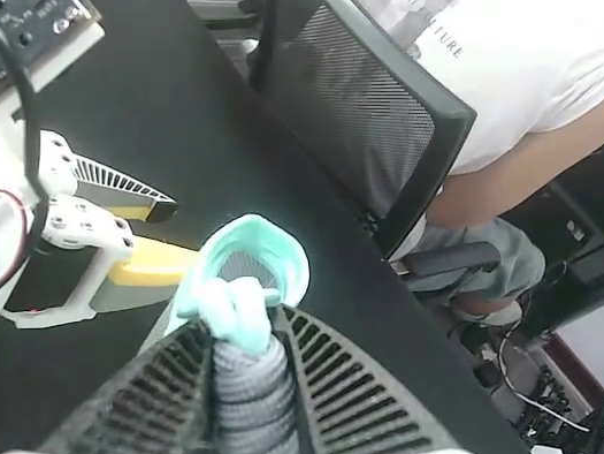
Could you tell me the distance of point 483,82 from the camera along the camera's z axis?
583mm

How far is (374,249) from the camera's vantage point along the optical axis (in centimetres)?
54.2

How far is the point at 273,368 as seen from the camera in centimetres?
11.0

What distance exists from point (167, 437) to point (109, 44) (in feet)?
1.749

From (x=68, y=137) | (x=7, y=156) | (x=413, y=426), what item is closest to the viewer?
(x=413, y=426)

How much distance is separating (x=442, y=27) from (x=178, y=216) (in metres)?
0.367

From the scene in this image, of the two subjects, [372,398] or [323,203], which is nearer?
[372,398]

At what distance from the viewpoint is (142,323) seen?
1.292 ft

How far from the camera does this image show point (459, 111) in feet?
1.619

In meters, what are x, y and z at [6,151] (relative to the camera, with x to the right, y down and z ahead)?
(-0.111, -0.028, 0.197)

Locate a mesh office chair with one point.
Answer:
[367,104]

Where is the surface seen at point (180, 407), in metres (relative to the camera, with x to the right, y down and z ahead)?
(-0.022, 0.032, 0.093)

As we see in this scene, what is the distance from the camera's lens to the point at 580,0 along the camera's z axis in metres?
0.559

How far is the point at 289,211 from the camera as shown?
52.0 centimetres

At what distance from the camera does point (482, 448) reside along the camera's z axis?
46.5 cm

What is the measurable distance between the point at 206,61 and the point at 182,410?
0.549m

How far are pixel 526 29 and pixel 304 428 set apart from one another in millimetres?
584

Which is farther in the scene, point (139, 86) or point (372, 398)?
point (139, 86)
